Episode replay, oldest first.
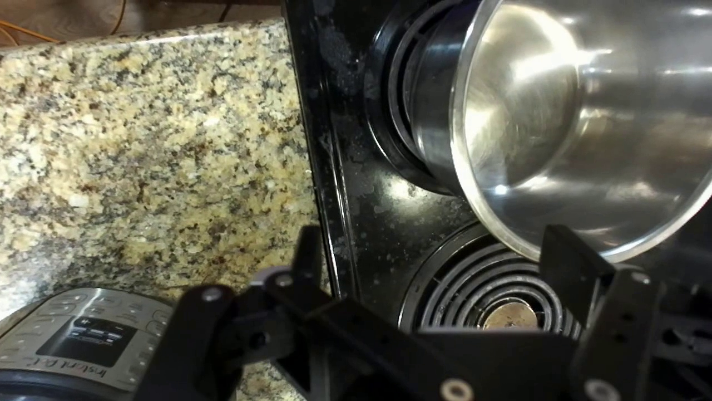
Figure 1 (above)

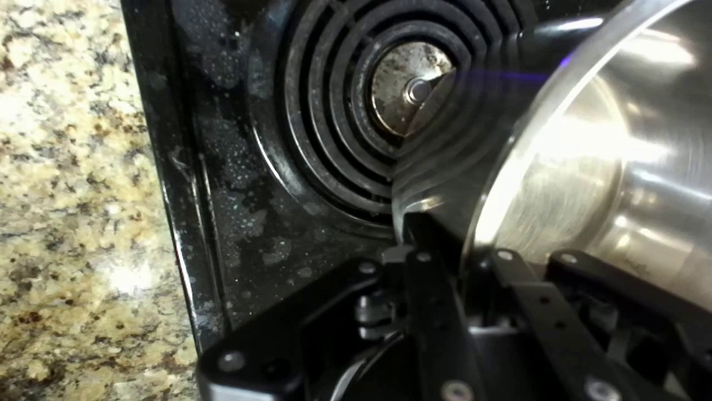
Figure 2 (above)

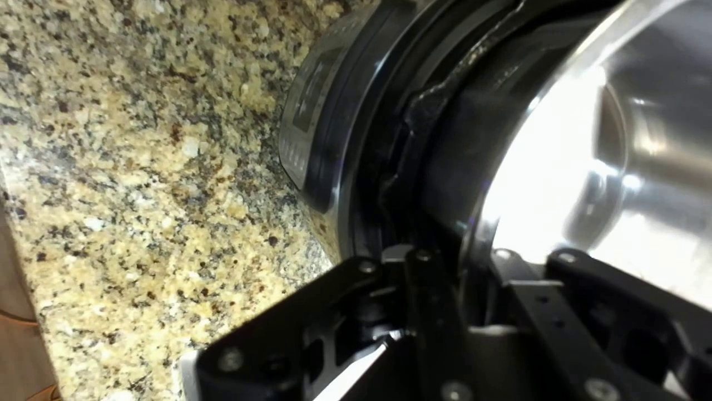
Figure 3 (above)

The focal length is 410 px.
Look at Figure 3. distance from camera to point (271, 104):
33.3 centimetres
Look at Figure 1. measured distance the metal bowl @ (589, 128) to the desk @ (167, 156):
37.4 centimetres
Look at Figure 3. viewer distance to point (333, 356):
10.8 centimetres
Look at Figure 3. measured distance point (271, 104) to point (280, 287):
16.5 centimetres
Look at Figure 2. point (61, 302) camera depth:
27.4 centimetres
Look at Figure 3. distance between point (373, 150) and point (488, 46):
5.7 centimetres
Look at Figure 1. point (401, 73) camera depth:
33.1 centimetres
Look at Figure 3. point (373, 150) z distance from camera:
16.3 centimetres
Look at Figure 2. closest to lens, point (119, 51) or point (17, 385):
Point (119, 51)
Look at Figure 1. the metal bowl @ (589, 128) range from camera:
34.9 centimetres
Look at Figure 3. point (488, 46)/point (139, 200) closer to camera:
Point (488, 46)
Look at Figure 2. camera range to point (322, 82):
22.1 centimetres
